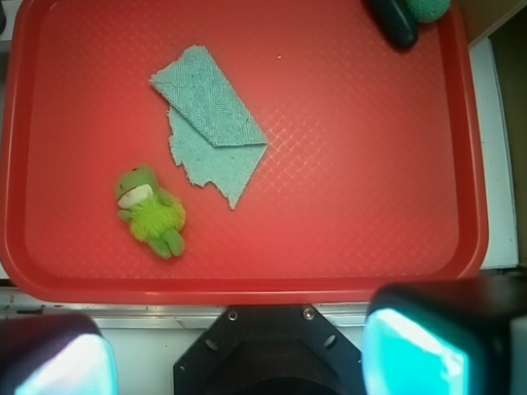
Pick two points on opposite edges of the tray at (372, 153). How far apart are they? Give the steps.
Physical size ~ 40.5 cm
Edges: (3, 133), (479, 133)
Size in the image = 479 - 3 = 476 px
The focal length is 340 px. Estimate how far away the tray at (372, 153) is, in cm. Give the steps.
Distance from the camera = focal length * physical size / size in the image = 340 * 40.5 / 476 = 28.9 cm
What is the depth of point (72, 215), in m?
0.282
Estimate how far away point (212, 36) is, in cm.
29.3
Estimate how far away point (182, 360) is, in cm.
25.8
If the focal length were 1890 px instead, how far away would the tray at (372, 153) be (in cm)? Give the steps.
Distance from the camera = focal length * physical size / size in the image = 1890 * 40.5 / 476 = 160.8 cm
